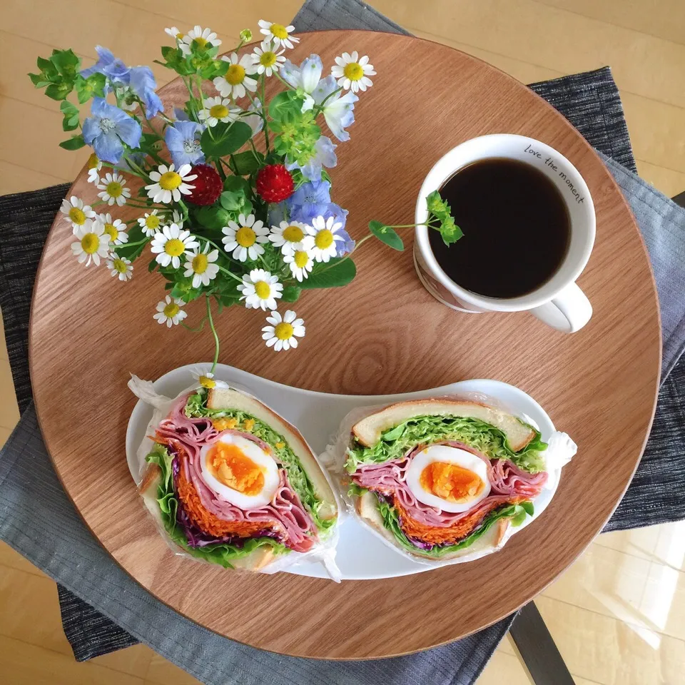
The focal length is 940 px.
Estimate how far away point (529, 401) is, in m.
0.53
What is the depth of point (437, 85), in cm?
54.5
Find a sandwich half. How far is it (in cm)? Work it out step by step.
Position in the image: (444, 474)
Edges: (348, 473), (546, 476)
Span in pixels = √((546 - 348)² + (476 - 473)²) = 198 px
Real span ≈ 11.0 cm
Depth = focal length · real span / span in pixels = 940 · 11.0 / 198 = 52.2 cm
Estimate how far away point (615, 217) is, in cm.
54.1
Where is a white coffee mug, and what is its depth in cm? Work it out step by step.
Position in the image: (562, 283)
Edges: (468, 140), (565, 332)
Span in pixels = √((565 - 468)² + (332 - 140)²) = 215 px
Real span ≈ 11.1 cm
Depth = focal length · real span / span in pixels = 940 · 11.1 / 215 = 48.5 cm
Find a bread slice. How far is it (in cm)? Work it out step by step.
Position in the image: (442, 408)
Edges: (354, 424), (534, 431)
Span in pixels = √((534 - 354)² + (431 - 424)²) = 180 px
Real span ≈ 9.9 cm
Depth = focal length · real span / span in pixels = 940 · 9.9 / 180 = 51.7 cm
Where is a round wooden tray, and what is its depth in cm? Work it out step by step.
Position in the image: (364, 361)
Edges: (82, 515), (634, 228)
Span in pixels = √((634 - 82)² + (515 - 228)²) = 622 px
Real span ≈ 35.8 cm
Depth = focal length · real span / span in pixels = 940 · 35.8 / 622 = 54.1 cm
